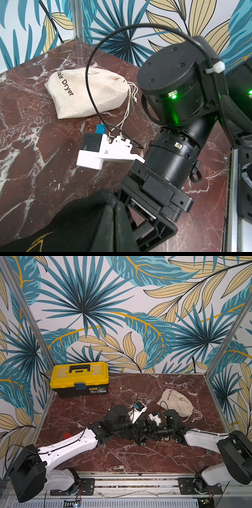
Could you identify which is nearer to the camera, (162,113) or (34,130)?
(162,113)

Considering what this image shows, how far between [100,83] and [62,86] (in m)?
0.100

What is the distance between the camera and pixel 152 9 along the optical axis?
51.5 cm

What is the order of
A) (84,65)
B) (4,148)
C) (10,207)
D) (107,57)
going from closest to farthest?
1. (10,207)
2. (4,148)
3. (84,65)
4. (107,57)

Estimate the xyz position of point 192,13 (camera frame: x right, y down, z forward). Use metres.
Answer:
(0.209, -0.333, 0.476)

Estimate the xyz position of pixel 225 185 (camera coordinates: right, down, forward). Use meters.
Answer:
(0.228, 0.129, 0.353)

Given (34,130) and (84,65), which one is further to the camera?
(84,65)

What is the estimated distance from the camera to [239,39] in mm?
467

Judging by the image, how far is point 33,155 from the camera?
305 millimetres

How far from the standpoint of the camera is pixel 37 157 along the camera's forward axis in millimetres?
304

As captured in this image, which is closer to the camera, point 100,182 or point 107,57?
point 100,182

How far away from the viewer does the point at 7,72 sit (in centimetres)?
44.6

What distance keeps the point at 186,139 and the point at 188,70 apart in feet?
0.247

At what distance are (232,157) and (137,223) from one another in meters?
0.306

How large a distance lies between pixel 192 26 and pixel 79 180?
21.99 inches

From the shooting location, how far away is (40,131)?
1.123 ft

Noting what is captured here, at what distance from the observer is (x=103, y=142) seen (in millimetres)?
193

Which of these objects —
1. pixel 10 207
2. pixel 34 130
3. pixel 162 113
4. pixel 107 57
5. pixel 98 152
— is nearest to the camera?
pixel 162 113

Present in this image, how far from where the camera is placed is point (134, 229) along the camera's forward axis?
0.525ft

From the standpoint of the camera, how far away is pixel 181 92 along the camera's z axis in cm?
13.5

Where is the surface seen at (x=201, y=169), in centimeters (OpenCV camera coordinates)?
(18.2, 9.9, 36.6)

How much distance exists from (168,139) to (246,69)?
0.115m

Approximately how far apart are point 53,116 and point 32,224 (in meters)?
0.236
